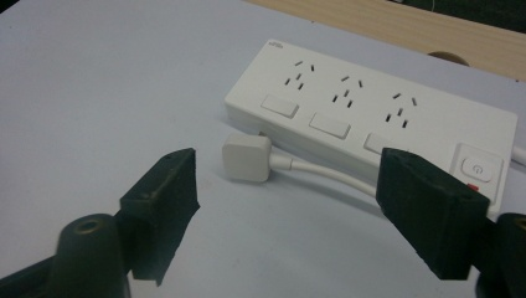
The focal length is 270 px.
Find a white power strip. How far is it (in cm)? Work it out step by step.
Location: (331, 108)
Endpoints: (237, 83), (507, 166)
Apparent span = sqrt((507 - 237)**2 + (166 - 83)**2) = 282 px
Real span ~ 21.0 cm
Distance = focal length * real span / apparent span = 270 * 21.0 / 282 = 20.1 cm
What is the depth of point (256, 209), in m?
0.211
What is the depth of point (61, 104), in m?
0.288
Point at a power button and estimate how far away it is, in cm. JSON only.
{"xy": [475, 167], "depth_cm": 18.1}
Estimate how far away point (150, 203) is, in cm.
6.7
